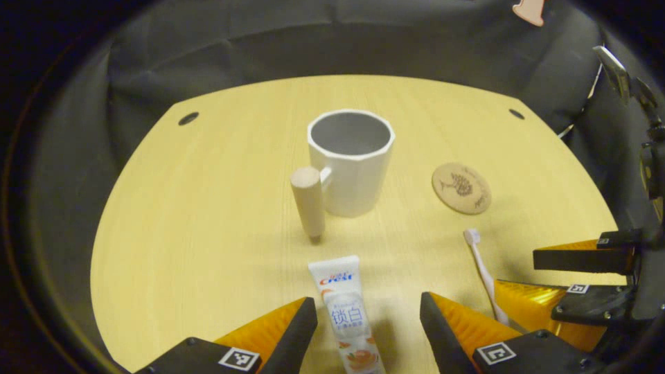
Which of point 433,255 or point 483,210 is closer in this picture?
point 433,255

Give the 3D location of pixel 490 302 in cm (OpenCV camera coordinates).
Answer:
(18.0, 15.1, 17.3)

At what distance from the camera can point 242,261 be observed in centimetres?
22.3

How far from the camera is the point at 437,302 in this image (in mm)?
112

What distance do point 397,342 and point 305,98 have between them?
536 millimetres

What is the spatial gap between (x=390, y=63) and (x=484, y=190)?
52.8cm

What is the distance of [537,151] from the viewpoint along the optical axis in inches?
14.91

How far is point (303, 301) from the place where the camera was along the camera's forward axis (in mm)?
132

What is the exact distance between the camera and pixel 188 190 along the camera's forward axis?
0.296 m

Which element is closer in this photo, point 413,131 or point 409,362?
point 409,362

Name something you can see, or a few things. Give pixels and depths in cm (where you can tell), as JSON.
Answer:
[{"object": "toothbrush", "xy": [483, 269], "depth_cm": 19.6}, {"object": "wooden desktop", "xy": [211, 231], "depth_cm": 24.8}, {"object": "white toothpaste tube", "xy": [351, 325], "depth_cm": 14.8}, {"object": "clamp", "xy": [581, 303]}, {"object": "white cup", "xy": [351, 161], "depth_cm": 19.1}, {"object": "round cork coaster", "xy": [460, 188], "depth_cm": 28.9}]

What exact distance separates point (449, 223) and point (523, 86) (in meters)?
0.815

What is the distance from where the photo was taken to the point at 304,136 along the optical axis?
37.2 centimetres

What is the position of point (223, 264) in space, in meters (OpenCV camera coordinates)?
(-0.130, 0.097, 0.218)

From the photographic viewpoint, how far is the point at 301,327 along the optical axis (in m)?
0.102

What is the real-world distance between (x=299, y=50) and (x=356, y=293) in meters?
0.693

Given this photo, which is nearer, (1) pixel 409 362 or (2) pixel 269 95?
(1) pixel 409 362

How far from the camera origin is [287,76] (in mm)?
611
